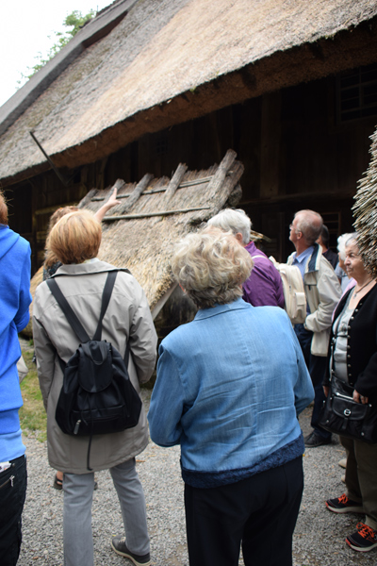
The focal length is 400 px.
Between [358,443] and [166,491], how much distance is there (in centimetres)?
130

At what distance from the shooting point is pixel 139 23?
383 inches

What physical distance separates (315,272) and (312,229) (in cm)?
38

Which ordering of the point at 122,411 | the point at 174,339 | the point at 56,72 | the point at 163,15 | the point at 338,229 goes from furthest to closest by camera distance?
the point at 56,72, the point at 163,15, the point at 338,229, the point at 122,411, the point at 174,339

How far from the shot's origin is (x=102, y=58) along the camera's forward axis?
9992 millimetres

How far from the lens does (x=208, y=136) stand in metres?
6.38

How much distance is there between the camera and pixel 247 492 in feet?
4.17

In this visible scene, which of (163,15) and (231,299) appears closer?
(231,299)

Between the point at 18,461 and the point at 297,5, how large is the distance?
4788 millimetres

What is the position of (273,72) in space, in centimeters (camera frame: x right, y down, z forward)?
(81, -201, 379)

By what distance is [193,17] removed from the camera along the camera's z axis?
7.06 m

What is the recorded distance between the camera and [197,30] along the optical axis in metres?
6.21

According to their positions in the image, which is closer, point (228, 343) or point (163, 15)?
point (228, 343)

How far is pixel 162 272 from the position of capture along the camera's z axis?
3652 millimetres

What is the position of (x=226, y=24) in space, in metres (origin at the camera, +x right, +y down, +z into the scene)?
(0.52, -3.49, 5.39)

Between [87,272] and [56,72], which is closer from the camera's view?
[87,272]

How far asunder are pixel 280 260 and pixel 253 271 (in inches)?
156

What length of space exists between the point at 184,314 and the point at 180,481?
2.94 meters

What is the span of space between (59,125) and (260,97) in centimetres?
391

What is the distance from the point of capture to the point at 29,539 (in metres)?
2.23

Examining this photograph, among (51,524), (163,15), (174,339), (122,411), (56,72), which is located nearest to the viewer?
(174,339)

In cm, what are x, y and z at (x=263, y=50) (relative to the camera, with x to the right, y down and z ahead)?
(70, -218, 373)

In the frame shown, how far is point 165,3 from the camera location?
9.55m
